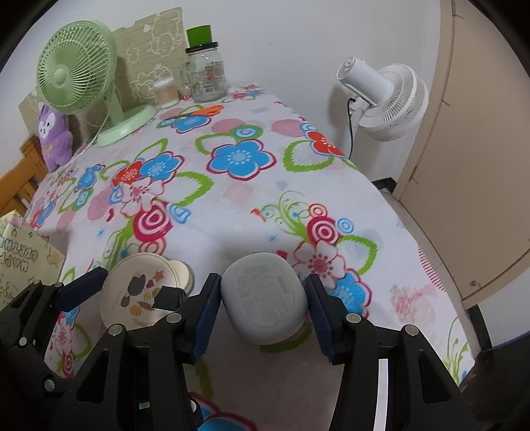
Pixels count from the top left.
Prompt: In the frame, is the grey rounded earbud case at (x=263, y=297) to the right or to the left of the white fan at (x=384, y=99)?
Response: left

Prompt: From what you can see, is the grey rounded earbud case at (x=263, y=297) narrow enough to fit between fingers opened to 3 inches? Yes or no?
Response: yes

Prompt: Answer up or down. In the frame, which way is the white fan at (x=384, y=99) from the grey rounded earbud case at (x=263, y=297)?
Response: up

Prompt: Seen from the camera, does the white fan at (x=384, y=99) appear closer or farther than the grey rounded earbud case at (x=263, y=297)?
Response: farther

